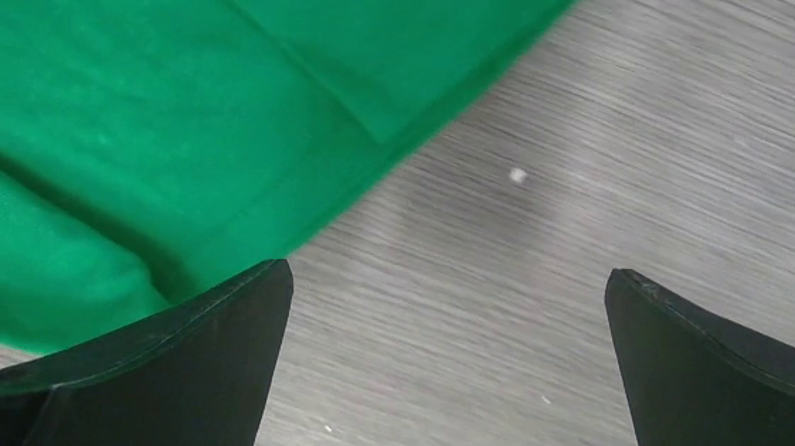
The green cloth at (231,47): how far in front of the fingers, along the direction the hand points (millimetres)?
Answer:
84 millimetres.
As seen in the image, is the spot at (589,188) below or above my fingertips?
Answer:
Above.
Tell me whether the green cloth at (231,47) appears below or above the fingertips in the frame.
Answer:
Above.
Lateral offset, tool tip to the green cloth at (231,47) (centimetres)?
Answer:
Left 7.5 centimetres.
